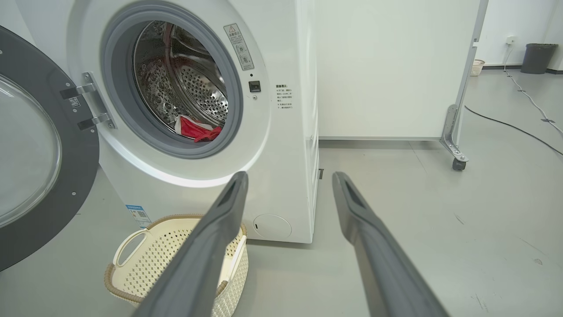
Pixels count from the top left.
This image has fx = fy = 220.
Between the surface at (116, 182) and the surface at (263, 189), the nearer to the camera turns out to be the surface at (263, 189).
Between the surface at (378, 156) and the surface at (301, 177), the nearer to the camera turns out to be the surface at (301, 177).
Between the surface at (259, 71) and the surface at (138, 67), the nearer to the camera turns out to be the surface at (259, 71).
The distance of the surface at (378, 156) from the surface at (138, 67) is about 92.8 centimetres.
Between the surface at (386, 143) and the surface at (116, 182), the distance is 109.0 centimetres.
